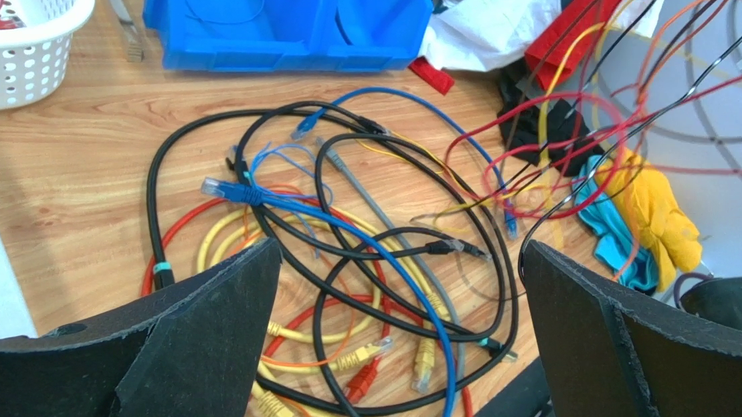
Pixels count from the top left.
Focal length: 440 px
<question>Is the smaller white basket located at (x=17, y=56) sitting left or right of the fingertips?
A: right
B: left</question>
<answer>B</answer>
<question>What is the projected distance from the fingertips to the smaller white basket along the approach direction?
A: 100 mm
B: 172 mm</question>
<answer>B</answer>
